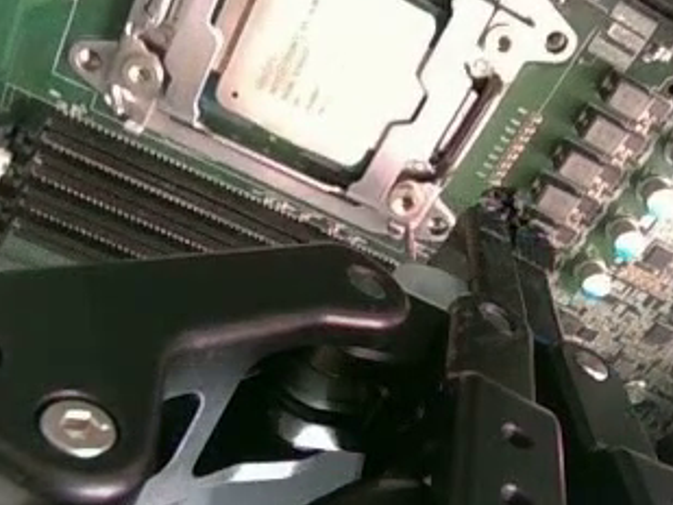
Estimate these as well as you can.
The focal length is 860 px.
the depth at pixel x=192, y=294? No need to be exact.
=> 10 centimetres.
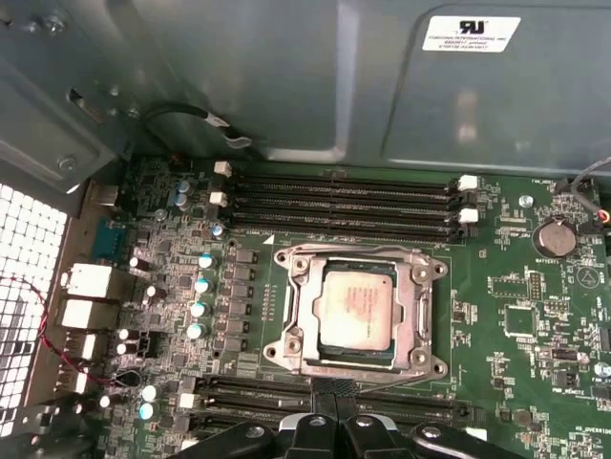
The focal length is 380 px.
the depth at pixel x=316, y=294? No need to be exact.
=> 22 centimetres.
